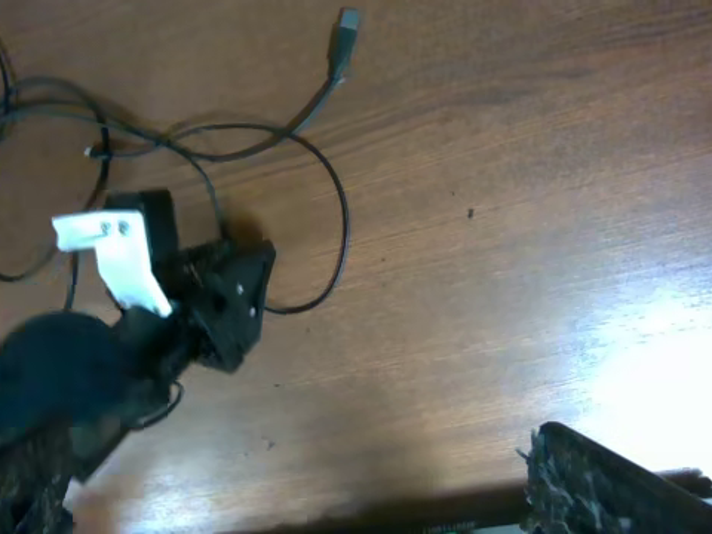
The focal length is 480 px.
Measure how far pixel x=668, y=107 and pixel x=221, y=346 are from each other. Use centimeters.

34.3 cm

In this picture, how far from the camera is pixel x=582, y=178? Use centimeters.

36.5 cm

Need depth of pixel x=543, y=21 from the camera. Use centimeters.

34.9 cm

